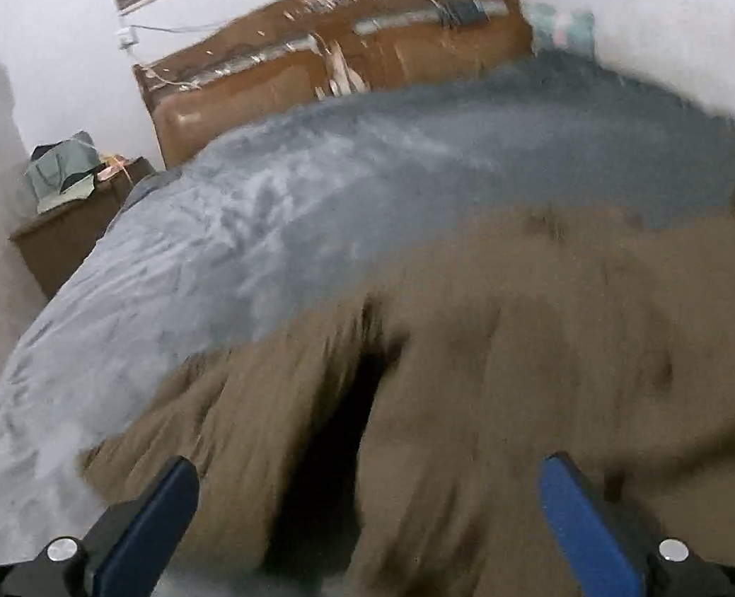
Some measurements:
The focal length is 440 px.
The distance from the camera to point 204,11 is 1522 mm.
The distance from the camera to point 76,523 is 297 mm.
The distance from the camera to point 499,170 is 867 mm.
The distance from the camera to point 401,137 is 1155 mm.
The distance from the camera to point 245,181 is 1172 mm.
The distance from the camera to point 44,433 is 437 mm.
The Euclidean distance from point 401,137 to point 496,51 measures 880 mm.
The camera is separated from point 496,51 by 1600 mm.
